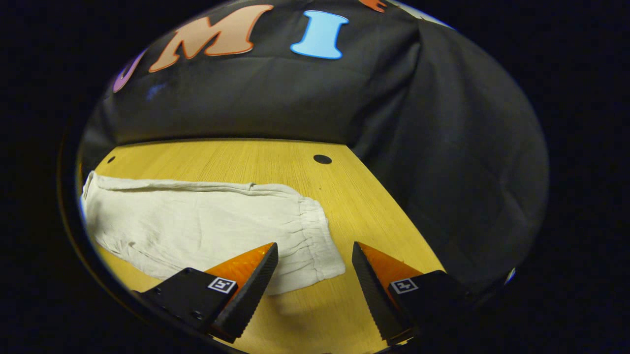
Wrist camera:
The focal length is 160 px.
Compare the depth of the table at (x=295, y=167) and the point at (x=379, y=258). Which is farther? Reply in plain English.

For the table at (x=295, y=167) versus the point at (x=379, y=258), the deeper object is the table at (x=295, y=167).

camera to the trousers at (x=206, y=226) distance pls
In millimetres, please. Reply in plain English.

In this image, the depth of the trousers at (x=206, y=226) is roughly 177mm.

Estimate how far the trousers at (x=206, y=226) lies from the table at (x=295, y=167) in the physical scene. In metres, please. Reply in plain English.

The actual distance between the table at (x=295, y=167) and the trousers at (x=206, y=226) is close to 0.253m.

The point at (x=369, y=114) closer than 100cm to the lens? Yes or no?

Yes.

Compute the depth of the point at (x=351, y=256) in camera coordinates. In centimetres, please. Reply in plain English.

The depth of the point at (x=351, y=256) is 18.6cm.

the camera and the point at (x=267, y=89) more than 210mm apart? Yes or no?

Yes.

